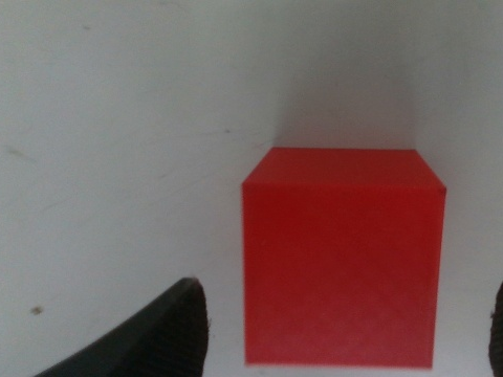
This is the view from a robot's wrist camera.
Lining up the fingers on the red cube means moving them zero centimetres to the left and two centimetres up.
